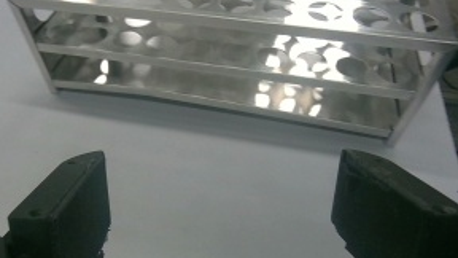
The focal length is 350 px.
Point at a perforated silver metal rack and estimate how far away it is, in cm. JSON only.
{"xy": [234, 53], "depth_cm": 20.3}
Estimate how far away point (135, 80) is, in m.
0.24
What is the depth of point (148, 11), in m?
0.19
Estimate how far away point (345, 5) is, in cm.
18.3
